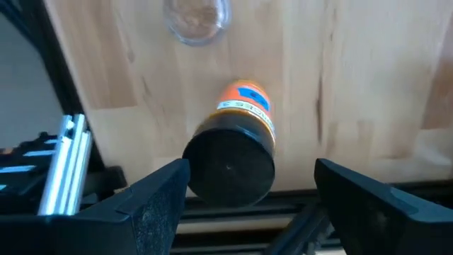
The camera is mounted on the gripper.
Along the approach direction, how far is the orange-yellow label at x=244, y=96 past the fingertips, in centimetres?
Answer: 5.2 centimetres.
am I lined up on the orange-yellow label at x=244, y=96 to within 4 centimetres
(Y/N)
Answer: Y.
